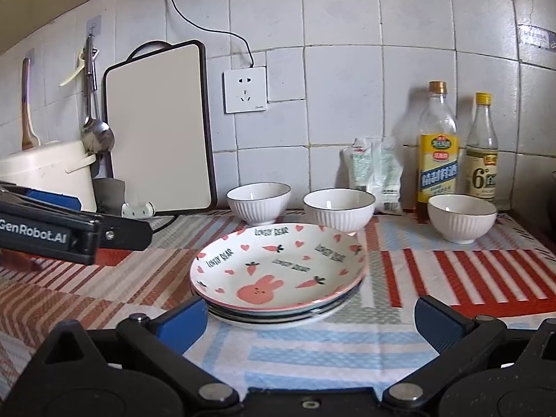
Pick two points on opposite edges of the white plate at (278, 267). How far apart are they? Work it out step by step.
Actual size: about 19.6 cm
Edge pixels: (191, 268), (365, 268)
Size in the image = 365 - 191 = 174 px
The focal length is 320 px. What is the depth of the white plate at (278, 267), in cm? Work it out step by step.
Distance from the camera = focal length * actual size / size in the image = 320 * 19.6 / 174 = 36.0 cm
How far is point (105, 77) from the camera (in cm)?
59.2
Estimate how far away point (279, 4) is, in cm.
53.0
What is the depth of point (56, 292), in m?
0.37
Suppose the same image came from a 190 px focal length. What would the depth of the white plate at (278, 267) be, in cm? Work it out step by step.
Distance from the camera = focal length * actual size / size in the image = 190 * 19.6 / 174 = 21.4 cm
